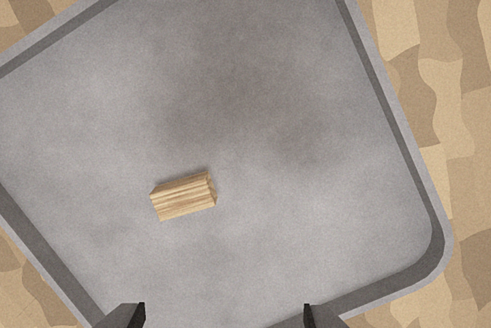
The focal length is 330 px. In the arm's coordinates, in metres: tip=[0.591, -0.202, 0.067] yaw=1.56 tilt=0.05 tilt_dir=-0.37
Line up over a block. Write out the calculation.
Block: pixel (184, 196)
Where the gripper would land: (238, 192)
Error right in the picture ≈ -0.040 m
Error up in the picture ≈ 0.004 m
Picture right, in the arm's axes = (cos(yaw), sin(yaw)) = (cos(1.56), sin(1.56)) = (0.011, 1.000)
Picture up, in the arm's axes = (-sin(yaw), cos(yaw)) = (-1.000, 0.011)
Move = error right × picture right + error up × picture up = -0.040 × (0.011, 1.000) + 0.004 × (-1.000, 0.011) = (-0.004, -0.040) m
Target = tip + move = (0.591, -0.202) + (-0.004, -0.040) = (0.587, -0.242) m
Length of the move = √((-0.004)² + (-0.040)²) = 0.040 m
Lined up to begin with (within 0.02 m)? 0.040 ≥ 0.02, so no
